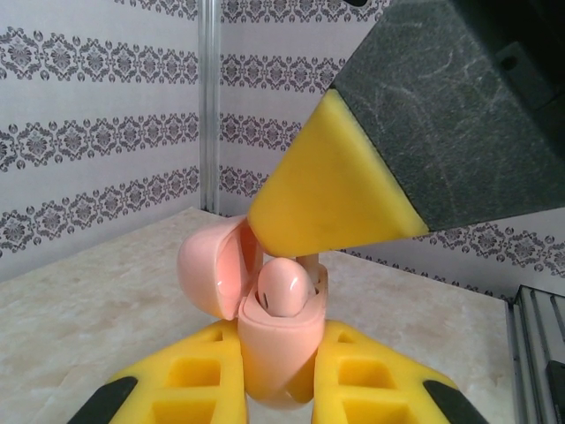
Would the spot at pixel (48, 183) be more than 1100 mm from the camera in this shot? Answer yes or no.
no
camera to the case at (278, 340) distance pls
The depth is 73 mm.
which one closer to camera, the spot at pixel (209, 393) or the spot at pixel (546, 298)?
The spot at pixel (209, 393) is closest.
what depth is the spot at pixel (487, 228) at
About 637 mm.
